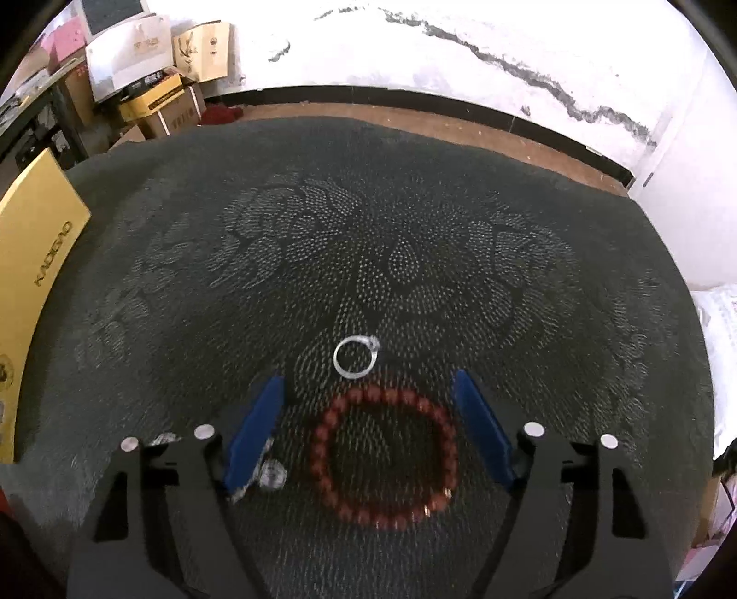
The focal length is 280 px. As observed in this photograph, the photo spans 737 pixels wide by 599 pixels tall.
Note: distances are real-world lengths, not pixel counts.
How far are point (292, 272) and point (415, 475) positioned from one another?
12.0cm

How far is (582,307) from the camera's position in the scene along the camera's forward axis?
14.6cm

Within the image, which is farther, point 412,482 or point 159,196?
point 159,196

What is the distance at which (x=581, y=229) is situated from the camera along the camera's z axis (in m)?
0.181

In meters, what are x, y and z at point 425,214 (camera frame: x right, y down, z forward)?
(0.036, -0.057, 0.175)

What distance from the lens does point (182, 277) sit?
0.149 metres

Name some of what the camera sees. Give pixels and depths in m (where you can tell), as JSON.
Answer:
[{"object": "red bead bracelet", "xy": [385, 456]}, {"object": "dark patterned cloth", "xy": [369, 231], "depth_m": 0.166}, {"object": "silver ring", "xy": [356, 356]}]

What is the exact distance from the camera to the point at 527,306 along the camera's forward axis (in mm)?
145

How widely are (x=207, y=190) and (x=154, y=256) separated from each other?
2.71 inches

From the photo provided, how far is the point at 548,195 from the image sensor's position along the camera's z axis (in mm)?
198

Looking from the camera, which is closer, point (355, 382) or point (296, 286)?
point (355, 382)

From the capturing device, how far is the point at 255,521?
0.091m

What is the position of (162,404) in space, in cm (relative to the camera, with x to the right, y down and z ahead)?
(-11.0, 5.4, 11.3)

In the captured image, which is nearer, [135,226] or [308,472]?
[308,472]

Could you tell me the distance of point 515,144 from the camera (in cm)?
104.3

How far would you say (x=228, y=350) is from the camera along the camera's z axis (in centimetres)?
12.9

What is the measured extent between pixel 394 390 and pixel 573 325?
0.387 feet
